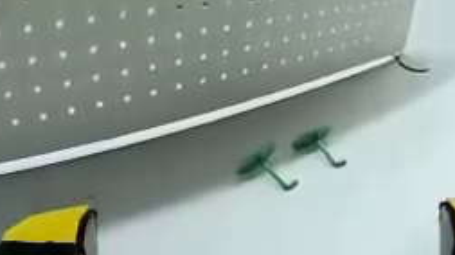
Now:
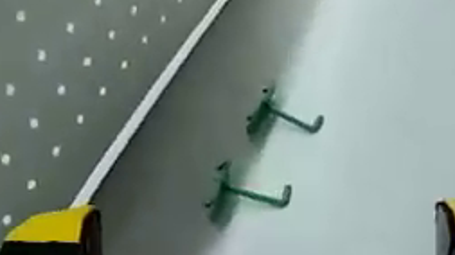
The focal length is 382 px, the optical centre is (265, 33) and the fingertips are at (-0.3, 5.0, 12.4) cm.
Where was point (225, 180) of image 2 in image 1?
[263, 159]
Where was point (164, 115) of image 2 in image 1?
[240, 120]
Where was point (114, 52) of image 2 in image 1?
[222, 64]
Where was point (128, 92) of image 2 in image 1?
[218, 94]
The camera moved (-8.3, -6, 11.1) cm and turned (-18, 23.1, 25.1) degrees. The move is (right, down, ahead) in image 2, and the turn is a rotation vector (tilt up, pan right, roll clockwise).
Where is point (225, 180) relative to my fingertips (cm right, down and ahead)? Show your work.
Match in image 1: (263, 159)
Lens distortion: small
Without the rotation = (263, 159) rotated by (18, -23.1, -25.1) degrees = (138, 64)
Disparity in y = 64 − 180 = -116 px
Pixels from centre = 64 − 33 = 31 px
Depth = (focal length × move down − pixels from centre × move ahead) / disparity = (382 × (-6) − 31 × 11.1) / (-116) = (-2292 − 344.1) / (-116) = -2636.1 / (-116) = 22.7 cm
Right of the camera ≈ -2.5 cm
Down from the camera ≈ 9.3 cm
From the fingertips = (right, down, depth) − fingertips = (-2.5, 9.3, 22.7) − (-0.3, 5.0, 12.4) = (-2.2, 4.3, 10.3) cm
Between the fingers? no
